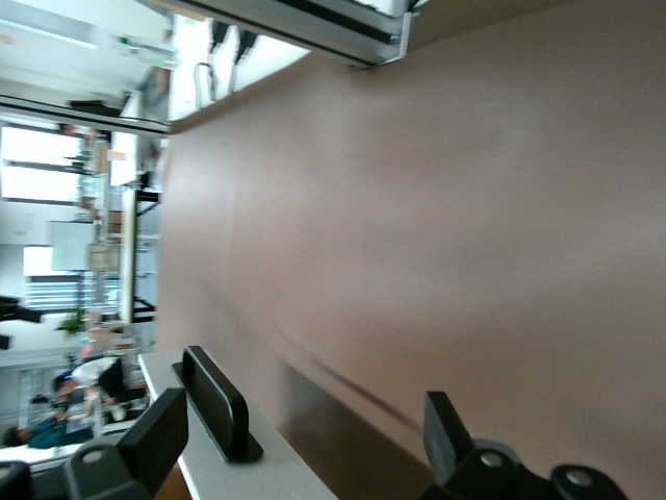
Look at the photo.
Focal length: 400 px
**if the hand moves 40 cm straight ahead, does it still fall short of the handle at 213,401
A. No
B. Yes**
A. No

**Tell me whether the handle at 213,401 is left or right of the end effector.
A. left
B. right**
A. left

